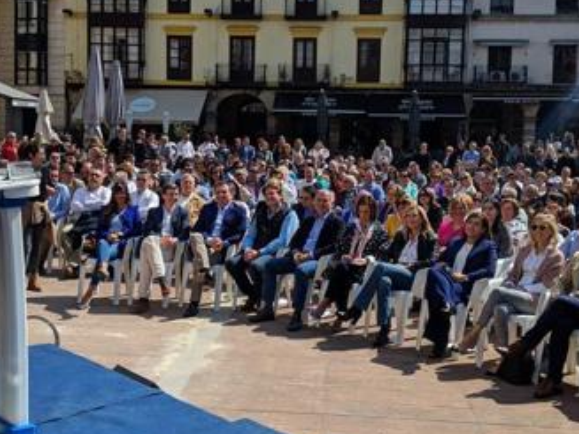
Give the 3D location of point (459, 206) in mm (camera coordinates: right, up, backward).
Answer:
(1672, 109, -8133)

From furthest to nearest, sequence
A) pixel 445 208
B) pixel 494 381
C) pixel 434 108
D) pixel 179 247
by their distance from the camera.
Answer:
1. pixel 434 108
2. pixel 445 208
3. pixel 179 247
4. pixel 494 381

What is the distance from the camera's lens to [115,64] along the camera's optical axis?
67.3ft

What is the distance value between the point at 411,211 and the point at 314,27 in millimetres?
31536

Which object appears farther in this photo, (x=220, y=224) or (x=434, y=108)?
(x=434, y=108)

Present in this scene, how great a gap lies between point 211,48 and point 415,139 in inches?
630

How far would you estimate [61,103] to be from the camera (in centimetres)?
3822

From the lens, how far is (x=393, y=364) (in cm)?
707

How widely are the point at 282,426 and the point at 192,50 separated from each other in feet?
114

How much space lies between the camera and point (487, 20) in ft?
124

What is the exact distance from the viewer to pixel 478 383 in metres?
6.60

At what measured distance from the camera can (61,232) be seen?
11.1 meters

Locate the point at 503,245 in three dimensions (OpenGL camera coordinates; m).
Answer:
(2.20, -0.29, -8.53)

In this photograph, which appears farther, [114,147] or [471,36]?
[471,36]

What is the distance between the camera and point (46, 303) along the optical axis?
9.04 m

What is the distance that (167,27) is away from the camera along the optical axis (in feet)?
127

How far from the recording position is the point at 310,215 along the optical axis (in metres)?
8.89

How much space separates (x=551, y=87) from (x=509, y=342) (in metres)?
33.0

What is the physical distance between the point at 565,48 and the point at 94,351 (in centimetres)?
3548

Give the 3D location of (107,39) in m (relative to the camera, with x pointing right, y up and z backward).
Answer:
(-8.77, 8.50, -38.63)

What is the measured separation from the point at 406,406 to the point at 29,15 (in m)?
37.0

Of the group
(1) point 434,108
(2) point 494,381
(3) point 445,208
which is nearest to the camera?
(2) point 494,381

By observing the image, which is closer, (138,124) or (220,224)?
(220,224)
